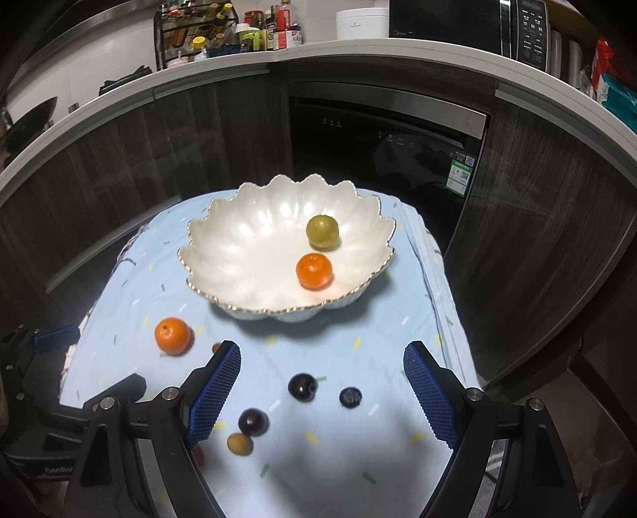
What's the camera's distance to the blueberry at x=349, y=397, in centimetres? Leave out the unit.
20.8
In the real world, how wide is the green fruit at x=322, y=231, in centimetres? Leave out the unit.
4.6
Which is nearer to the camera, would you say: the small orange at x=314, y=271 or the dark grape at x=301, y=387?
dark grape
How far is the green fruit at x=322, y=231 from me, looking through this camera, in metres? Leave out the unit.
0.333
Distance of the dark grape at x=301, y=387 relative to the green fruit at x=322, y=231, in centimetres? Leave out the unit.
20.6
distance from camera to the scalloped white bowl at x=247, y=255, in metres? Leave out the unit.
0.358
